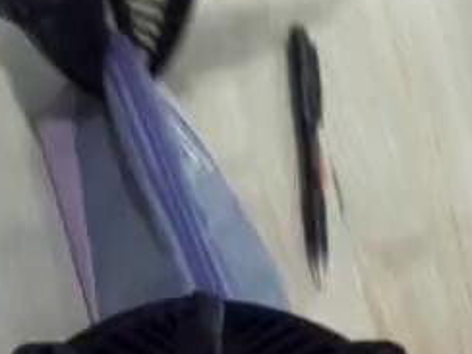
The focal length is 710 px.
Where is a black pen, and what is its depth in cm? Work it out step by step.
Position in the image: (304, 59)
Edges: (301, 27), (321, 284)
Size in the image = sqrt((321 - 301)^2 + (284 - 27)^2) = 258 px
Actual size: about 14.4 cm
Depth = focal length * actual size / size in the image = 710 * 14.4 / 258 = 39.6 cm
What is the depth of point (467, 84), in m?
0.421
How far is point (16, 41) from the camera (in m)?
0.370
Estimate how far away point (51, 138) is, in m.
0.339
